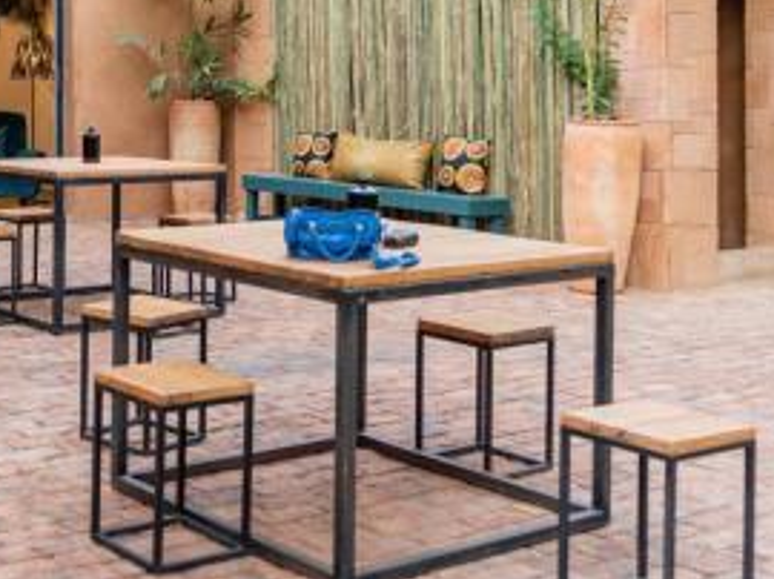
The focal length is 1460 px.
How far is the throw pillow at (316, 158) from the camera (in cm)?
1008.6
